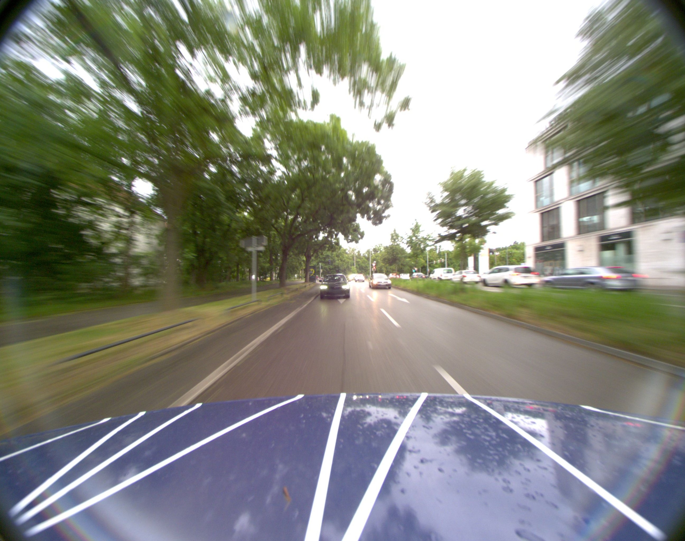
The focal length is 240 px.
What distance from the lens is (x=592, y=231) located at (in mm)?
21592

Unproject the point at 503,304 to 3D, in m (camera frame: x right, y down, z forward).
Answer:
(5.38, 1.08, 8.13)

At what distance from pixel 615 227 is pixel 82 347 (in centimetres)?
3123

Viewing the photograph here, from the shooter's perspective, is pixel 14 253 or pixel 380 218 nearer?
pixel 14 253

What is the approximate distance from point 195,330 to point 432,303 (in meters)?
10.1

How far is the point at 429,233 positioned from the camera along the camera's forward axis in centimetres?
2044

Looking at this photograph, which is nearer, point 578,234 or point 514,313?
point 514,313

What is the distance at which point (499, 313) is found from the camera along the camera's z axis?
7928 millimetres

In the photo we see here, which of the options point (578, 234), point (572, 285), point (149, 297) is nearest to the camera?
point (149, 297)

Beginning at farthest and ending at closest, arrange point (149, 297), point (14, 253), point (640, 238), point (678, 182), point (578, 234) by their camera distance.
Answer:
1. point (578, 234)
2. point (640, 238)
3. point (149, 297)
4. point (14, 253)
5. point (678, 182)

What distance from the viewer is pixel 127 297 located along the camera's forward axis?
1135 centimetres

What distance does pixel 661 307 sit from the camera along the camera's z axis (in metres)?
5.12

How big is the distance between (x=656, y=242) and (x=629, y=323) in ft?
67.0

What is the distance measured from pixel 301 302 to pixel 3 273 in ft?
34.8

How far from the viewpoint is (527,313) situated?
750 centimetres

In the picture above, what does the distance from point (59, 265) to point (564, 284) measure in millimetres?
23305

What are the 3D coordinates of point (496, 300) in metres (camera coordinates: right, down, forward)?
(5.23, 0.94, 8.23)

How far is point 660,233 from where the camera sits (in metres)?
16.7

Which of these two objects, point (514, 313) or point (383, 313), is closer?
point (514, 313)

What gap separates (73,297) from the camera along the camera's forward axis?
8.56 meters

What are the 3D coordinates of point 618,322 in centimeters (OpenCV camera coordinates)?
(611, 110, 535)

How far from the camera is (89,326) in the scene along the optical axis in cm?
662

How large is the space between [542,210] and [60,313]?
37.7 metres
